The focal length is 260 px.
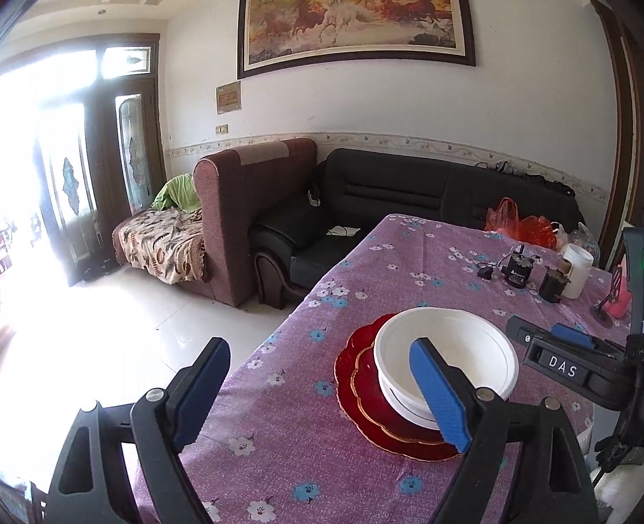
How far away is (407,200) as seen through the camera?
4.894 feet

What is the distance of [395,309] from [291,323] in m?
0.17

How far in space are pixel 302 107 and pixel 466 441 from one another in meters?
2.14

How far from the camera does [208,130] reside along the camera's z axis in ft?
7.34

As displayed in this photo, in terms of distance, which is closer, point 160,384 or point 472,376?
point 472,376

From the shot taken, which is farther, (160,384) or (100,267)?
(100,267)

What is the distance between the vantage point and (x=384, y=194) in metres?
1.55

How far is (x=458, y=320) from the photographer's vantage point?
26.7 cm

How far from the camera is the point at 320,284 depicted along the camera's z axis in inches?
18.24

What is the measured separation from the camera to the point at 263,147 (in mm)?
1373

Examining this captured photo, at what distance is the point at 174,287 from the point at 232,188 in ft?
3.37

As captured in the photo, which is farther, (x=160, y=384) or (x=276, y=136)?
(x=276, y=136)

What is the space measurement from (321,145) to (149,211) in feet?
5.80

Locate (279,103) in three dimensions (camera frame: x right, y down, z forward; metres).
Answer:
(-0.345, -1.295, 1.831)

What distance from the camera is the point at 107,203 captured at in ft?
6.73

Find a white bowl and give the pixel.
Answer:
[448, 356]

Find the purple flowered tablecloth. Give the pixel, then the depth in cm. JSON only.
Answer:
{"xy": [304, 462], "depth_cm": 19.5}

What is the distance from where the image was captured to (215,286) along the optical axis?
151.3cm

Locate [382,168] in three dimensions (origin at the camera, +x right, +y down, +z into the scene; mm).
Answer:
(383, -589, 1541)
